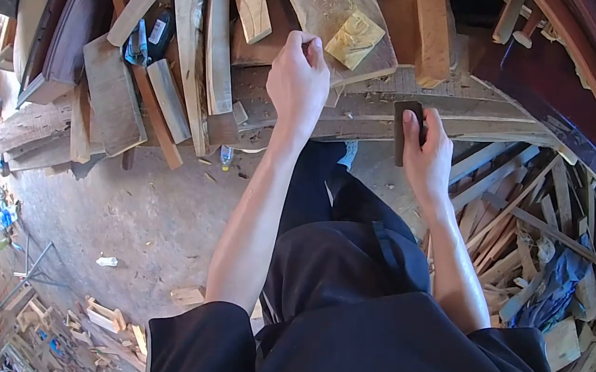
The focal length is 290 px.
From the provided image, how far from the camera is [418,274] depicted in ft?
1.551

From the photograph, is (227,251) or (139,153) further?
(139,153)

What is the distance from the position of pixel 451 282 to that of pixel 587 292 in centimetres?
167.4

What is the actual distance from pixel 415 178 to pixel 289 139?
0.581ft

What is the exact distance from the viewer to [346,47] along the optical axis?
39.5 cm

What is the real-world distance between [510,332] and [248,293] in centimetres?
38.7

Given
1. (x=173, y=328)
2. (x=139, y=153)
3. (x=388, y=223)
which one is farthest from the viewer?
(x=139, y=153)

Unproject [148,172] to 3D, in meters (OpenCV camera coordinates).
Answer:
(-0.902, -0.078, 1.549)

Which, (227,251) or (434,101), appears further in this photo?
(434,101)

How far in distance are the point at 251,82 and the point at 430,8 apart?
364mm

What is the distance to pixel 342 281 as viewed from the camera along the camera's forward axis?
46.1 cm

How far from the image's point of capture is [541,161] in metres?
1.297

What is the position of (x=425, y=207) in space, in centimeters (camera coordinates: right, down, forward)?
(17.7, 3.0, 37.1)

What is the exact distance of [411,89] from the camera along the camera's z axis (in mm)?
513

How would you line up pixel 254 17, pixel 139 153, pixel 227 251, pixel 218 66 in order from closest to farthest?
pixel 227 251 < pixel 254 17 < pixel 218 66 < pixel 139 153

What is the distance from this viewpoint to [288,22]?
1.528 ft

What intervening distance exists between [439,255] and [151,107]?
2.030 feet

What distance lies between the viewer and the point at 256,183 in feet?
1.189

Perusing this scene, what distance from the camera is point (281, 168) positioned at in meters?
0.359

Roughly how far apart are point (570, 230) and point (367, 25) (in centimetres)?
176.2

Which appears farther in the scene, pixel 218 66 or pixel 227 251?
pixel 218 66

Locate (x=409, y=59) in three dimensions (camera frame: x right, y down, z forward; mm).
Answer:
(192, -229, 448)

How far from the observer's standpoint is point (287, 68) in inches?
13.62
